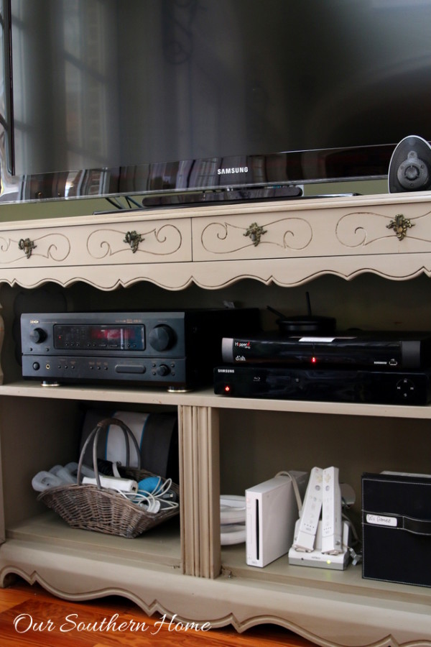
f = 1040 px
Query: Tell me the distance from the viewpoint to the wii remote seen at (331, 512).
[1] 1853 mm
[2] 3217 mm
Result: [1] 1853 mm
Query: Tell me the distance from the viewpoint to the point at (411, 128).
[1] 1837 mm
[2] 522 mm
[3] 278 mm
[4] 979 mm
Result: [1] 1837 mm
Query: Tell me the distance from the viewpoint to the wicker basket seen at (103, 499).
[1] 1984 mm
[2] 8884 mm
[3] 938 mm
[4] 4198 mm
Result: [1] 1984 mm
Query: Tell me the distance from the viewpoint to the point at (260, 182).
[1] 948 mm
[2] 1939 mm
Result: [2] 1939 mm
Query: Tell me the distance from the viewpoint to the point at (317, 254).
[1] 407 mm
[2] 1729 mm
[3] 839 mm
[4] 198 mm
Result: [2] 1729 mm
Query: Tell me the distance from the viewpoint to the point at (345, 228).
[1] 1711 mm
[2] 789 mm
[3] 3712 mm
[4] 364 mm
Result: [1] 1711 mm
